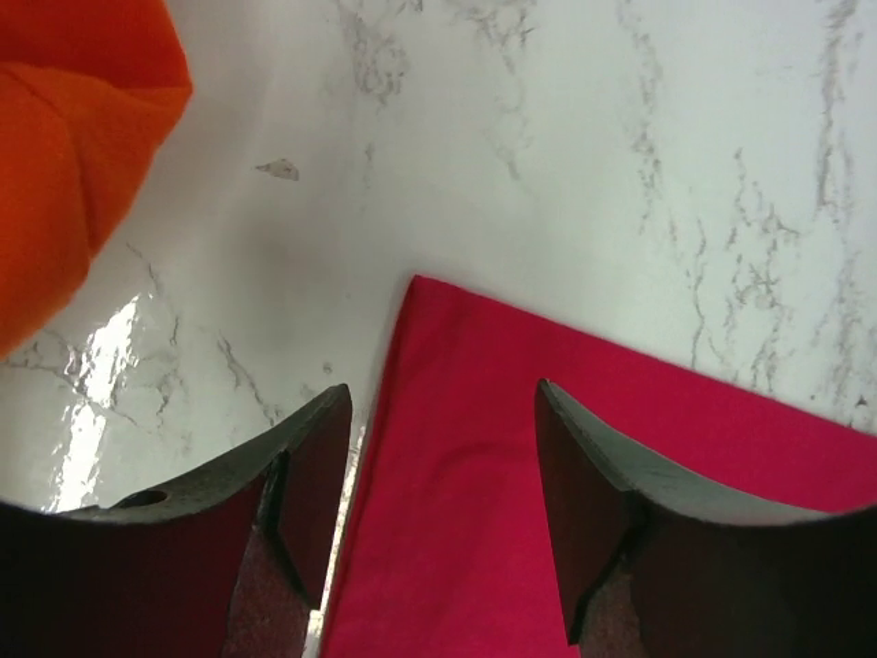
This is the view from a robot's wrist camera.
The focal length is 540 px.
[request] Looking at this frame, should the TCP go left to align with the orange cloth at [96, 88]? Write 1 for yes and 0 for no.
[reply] 1
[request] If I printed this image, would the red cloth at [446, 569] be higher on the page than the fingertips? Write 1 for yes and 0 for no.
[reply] 0
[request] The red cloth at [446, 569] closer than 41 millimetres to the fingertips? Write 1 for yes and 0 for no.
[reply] 0
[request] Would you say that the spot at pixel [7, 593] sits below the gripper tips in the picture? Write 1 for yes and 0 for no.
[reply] 1
